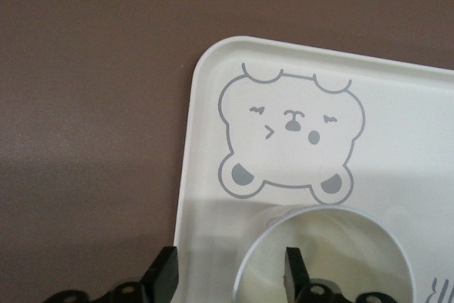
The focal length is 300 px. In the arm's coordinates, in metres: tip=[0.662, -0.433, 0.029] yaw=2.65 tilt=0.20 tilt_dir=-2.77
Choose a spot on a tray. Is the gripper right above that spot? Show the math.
Tray: at (295, 124)
Spot straight below the gripper: (230, 272)
Offset right in the picture ~ 0.049 m
Offset up in the picture ~ 0.087 m
Picture right, in the arm's axes = (cos(yaw), sin(yaw)) = (cos(2.65), sin(2.65)) = (-0.882, 0.472)
Picture up, in the arm's axes = (-sin(yaw), cos(yaw)) = (-0.472, -0.882)
Move = offset right * picture right + offset up * picture up = 0.049 * (-0.882, 0.472) + 0.087 * (-0.472, -0.882) = (-0.084, -0.054) m
New position = tip + move = (0.662, -0.433) + (-0.084, -0.054) = (0.578, -0.487) m
Length of the move = sqrt((-0.084)**2 + (-0.054)**2) = 0.100 m
Lined up (within 0.02 m)? 0.100 >= 0.02, so no
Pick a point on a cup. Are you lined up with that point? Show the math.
Cup: at (348, 251)
Spot straight below the gripper: (230, 272)
Offset right in the picture ~ 0.071 m
Offset up in the picture ~ 0.006 m
Picture right, in the arm's axes = (cos(yaw), sin(yaw)) = (cos(2.65), sin(2.65)) = (-0.882, 0.472)
Picture up, in the arm's axes = (-sin(yaw), cos(yaw)) = (-0.472, -0.882)
Move = offset right * picture right + offset up * picture up = 0.071 * (-0.882, 0.472) + 0.006 * (-0.472, -0.882) = (-0.065, 0.028) m
New position = tip + move = (0.662, -0.433) + (-0.065, 0.028) = (0.597, -0.405) m
Length of the move = sqrt((-0.065)**2 + 0.028**2) = 0.071 m
Lined up (within 0.02 m)? 0.071 >= 0.02, so no
